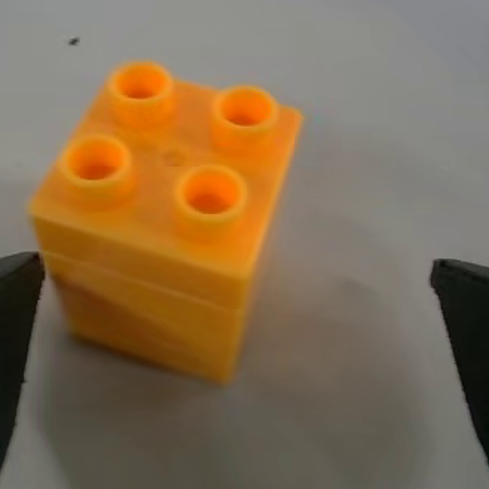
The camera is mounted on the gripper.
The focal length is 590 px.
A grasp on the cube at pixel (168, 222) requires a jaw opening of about 0.034 metres.
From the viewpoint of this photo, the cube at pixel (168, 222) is 0.085 metres away.
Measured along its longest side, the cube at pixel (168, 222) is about 0.049 metres.
